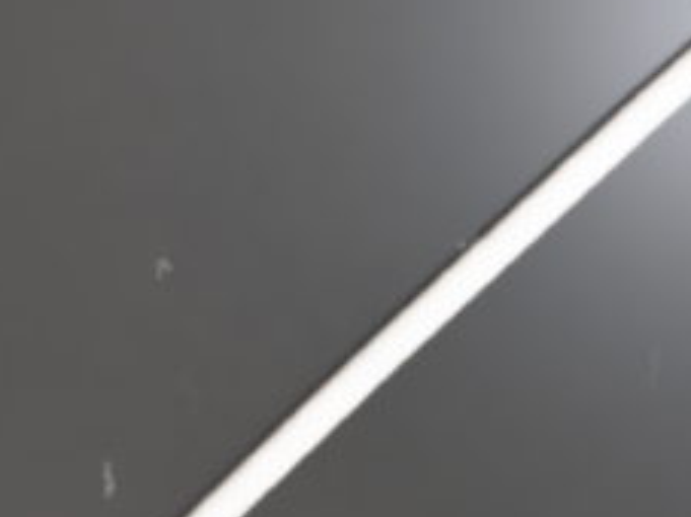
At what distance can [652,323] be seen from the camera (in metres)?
0.180

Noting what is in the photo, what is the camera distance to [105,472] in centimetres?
18.8

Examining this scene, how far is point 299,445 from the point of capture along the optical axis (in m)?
0.179

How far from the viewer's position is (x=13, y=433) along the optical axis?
0.187m

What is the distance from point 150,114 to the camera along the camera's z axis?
178 mm
